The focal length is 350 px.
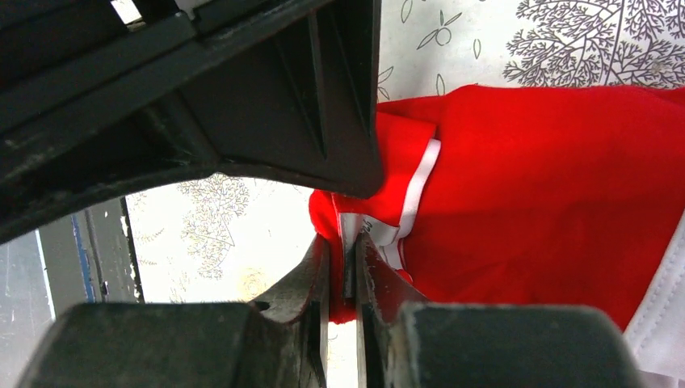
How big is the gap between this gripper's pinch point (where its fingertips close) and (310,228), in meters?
0.041

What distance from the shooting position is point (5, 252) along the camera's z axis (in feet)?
1.113

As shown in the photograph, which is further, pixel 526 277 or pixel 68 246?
pixel 68 246

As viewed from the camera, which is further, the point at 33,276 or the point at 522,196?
the point at 33,276

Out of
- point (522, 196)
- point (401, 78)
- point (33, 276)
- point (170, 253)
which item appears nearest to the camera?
point (522, 196)

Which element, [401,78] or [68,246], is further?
[68,246]

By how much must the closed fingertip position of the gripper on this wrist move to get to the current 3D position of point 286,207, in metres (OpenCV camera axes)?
(-0.032, -0.013, 0.042)

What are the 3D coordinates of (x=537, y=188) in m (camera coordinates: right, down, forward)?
(0.073, -0.003, 0.132)

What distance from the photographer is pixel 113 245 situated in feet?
0.870

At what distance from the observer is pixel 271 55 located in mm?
84

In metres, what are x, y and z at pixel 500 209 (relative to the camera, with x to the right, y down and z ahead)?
(0.061, 0.005, 0.138)

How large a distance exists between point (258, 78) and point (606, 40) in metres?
0.123

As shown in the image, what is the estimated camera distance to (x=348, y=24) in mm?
96

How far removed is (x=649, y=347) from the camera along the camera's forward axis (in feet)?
0.101

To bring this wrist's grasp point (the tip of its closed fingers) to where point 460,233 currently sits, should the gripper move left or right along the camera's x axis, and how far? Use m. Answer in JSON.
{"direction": "right", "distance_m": 0.048}

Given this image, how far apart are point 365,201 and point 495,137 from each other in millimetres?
57

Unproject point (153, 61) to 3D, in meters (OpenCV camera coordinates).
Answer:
(-0.033, -0.023, 0.059)

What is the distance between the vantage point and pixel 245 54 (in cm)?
7.9

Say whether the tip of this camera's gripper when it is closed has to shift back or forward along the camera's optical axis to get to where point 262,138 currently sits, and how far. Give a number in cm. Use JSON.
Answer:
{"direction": "back", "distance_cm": 5.8}

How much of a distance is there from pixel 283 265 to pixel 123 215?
0.471 feet

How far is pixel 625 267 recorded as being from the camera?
0.123 metres

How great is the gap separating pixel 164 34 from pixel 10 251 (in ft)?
1.343

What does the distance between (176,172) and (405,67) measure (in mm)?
115

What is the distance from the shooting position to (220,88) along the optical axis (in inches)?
3.05

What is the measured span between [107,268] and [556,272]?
0.995ft

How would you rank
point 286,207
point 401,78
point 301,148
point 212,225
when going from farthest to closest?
point 212,225, point 286,207, point 401,78, point 301,148

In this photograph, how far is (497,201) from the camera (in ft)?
0.451
